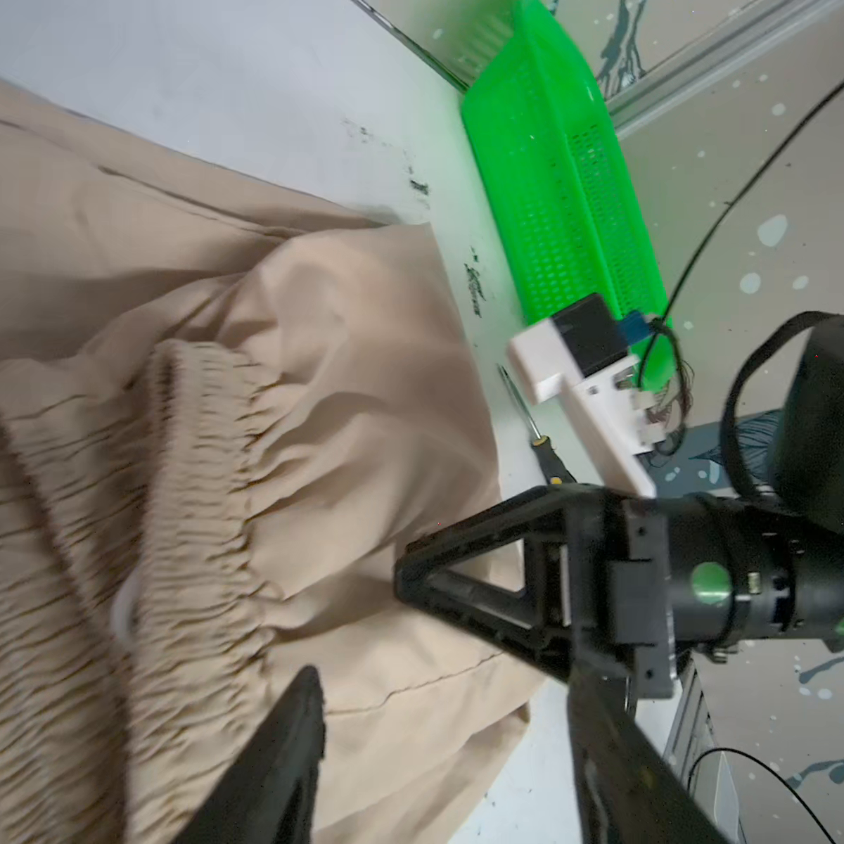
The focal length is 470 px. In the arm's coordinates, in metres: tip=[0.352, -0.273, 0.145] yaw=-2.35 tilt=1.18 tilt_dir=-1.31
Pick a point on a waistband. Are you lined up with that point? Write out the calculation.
Waistband: at (200, 466)
Where the gripper would land if lowered straight down: (228, 680)
Gap right in the picture ≈ -0.020 m
Gap up in the picture ≈ 0.057 m
Picture right, in the arm's axes = (cos(yaw), sin(yaw)) = (cos(-2.35), sin(-2.35)) = (-0.703, -0.711)
Picture up, in the arm's axes = (-sin(yaw), cos(yaw)) = (0.711, -0.703)
Move = gap right × picture right + gap up × picture up = -0.020 × (-0.703, -0.711) + 0.057 × (0.711, -0.703) = (0.055, -0.026) m
Target = tip + move = (0.352, -0.273) + (0.055, -0.026) = (0.407, -0.299) m
Distance to move = √(0.055² + (-0.026)²) = 0.061 m
Lined up (within 0.02 m)? 0.061 ≥ 0.02, so no
